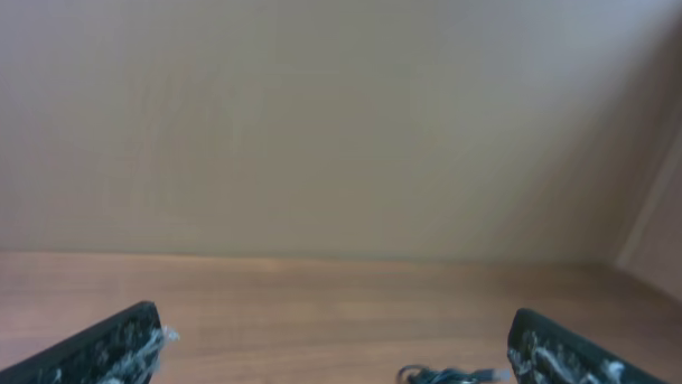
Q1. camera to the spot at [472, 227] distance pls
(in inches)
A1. 31 inches

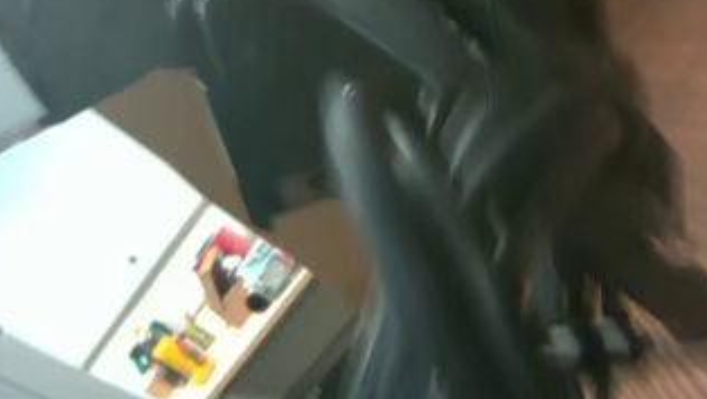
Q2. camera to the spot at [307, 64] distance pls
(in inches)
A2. 6 inches

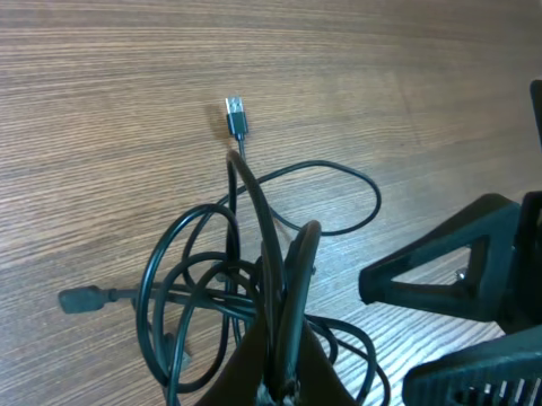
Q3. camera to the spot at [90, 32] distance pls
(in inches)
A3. 11 inches

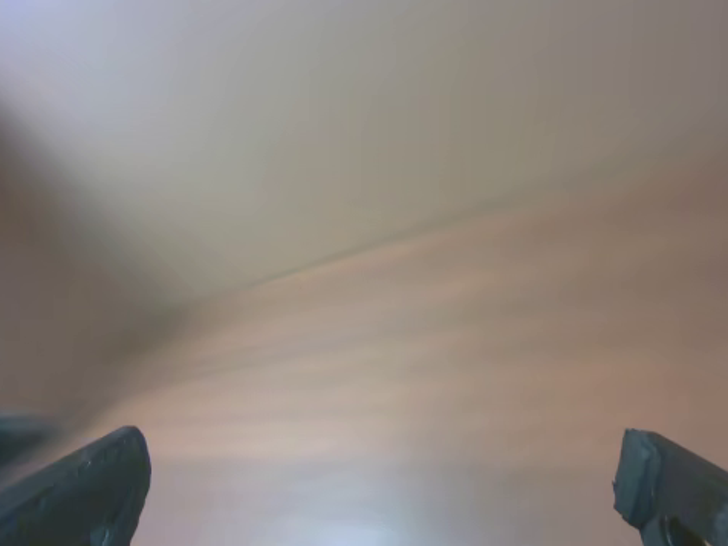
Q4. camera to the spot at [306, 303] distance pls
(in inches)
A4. 28 inches

